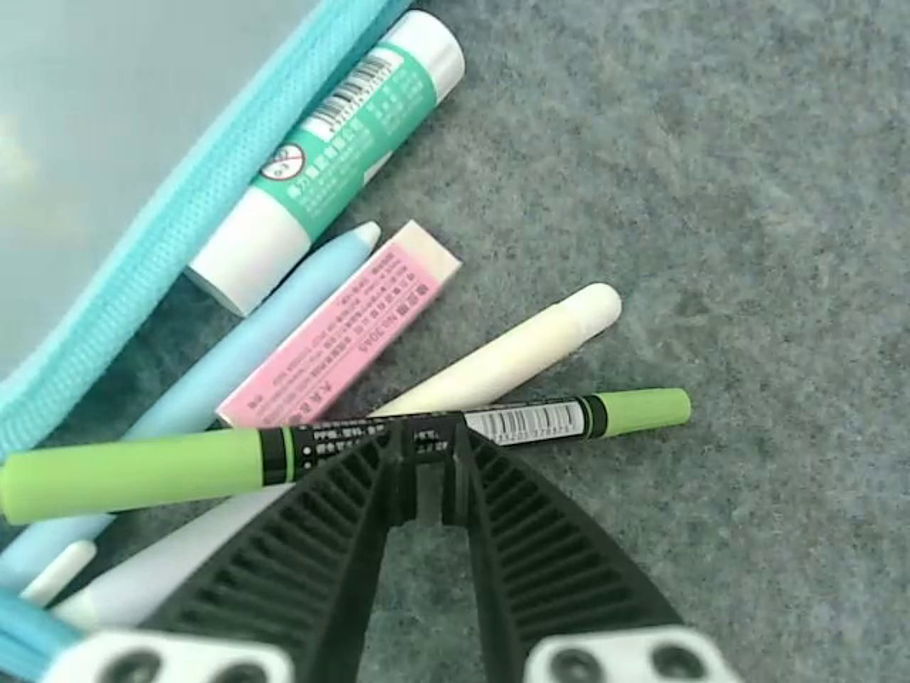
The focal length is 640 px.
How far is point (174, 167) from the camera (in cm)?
15.2
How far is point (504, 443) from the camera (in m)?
0.140
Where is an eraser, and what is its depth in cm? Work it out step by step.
Location: (343, 343)
Edge pixels: (314, 313), (367, 367)
Apparent size = sqrt((367 - 314)^2 + (367 - 313)^2) = 76 px
Real size: about 1.6 cm
Depth = focal length * real size / apparent size = 640 * 1.6 / 76 = 13.5 cm
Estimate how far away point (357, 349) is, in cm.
13.9
